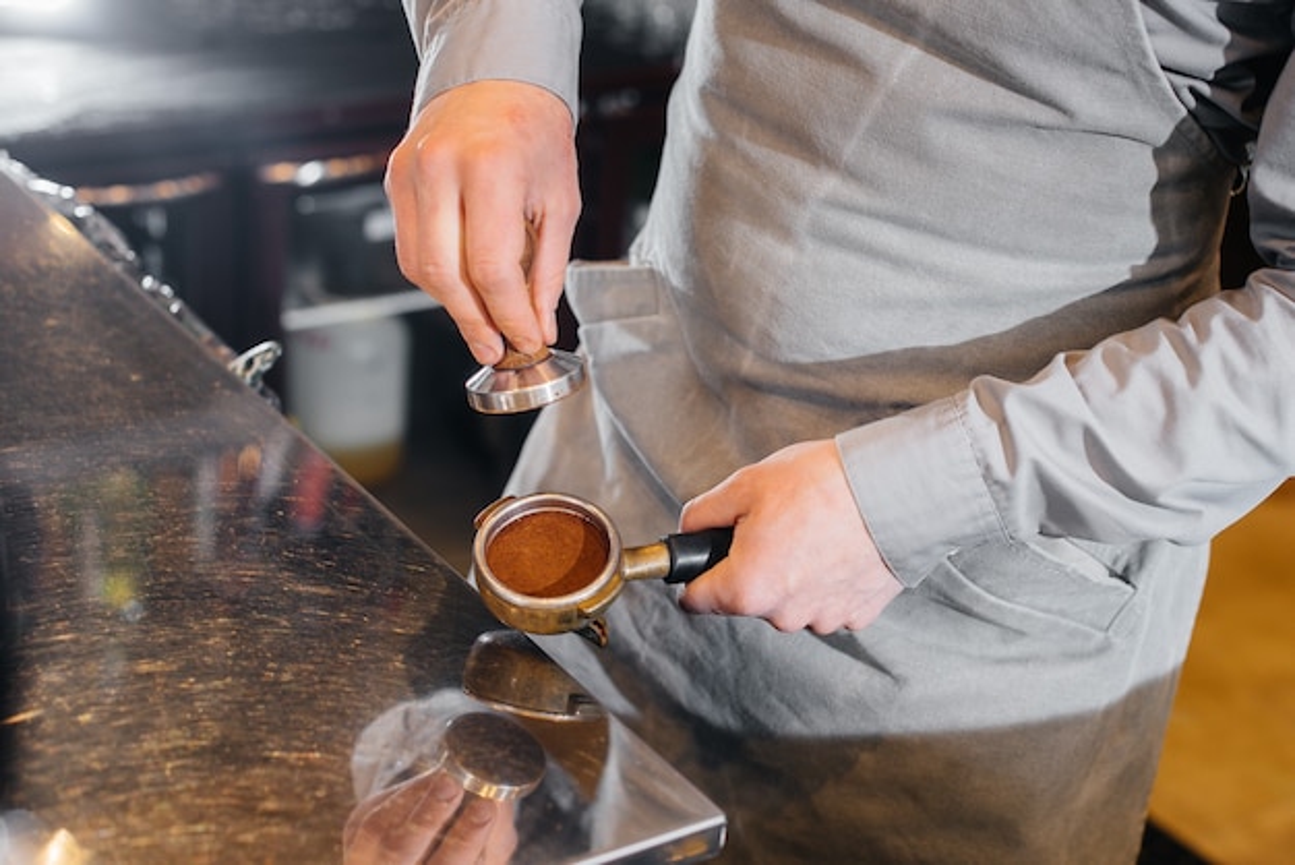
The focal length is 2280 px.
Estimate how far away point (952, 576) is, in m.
1.19
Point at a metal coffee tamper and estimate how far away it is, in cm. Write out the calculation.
Position in the image: (526, 381)
Endpoints: (468, 396), (584, 367)
Size in the image = sqrt((584 - 468)**2 + (396 - 367)**2) = 120 px
Real size ~ 5.9 cm
Distance = focal length * real size / size in the image = 2280 * 5.9 / 120 = 112.1 cm
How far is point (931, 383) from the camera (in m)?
1.19
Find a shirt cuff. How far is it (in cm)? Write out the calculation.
Position in the image: (919, 487)
Endpoints: (898, 414), (940, 559)
Size in the image = sqrt((940 - 898)**2 + (559 - 414)**2) = 151 px
Real size ~ 7.1 cm
Distance = focal length * real size / size in the image = 2280 * 7.1 / 151 = 107.2 cm
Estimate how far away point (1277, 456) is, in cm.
106.7
